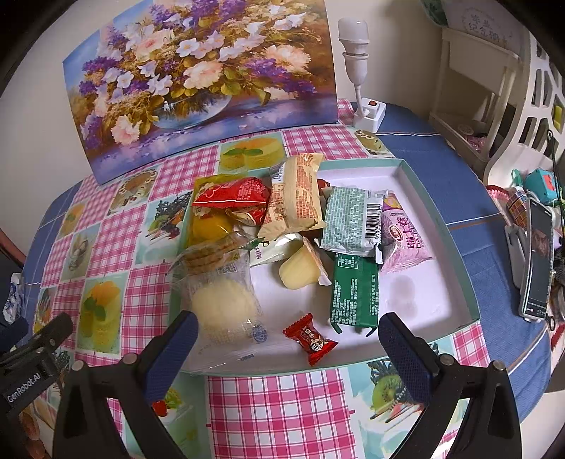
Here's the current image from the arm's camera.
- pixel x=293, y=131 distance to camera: 14.3 in
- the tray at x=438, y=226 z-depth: 8.1 in
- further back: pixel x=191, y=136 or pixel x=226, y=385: pixel x=191, y=136
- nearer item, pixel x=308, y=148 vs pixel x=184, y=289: pixel x=184, y=289
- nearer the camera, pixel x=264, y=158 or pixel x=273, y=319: pixel x=273, y=319
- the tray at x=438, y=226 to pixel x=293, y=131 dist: 11.8 in
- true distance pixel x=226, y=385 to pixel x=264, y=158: 12.3 in
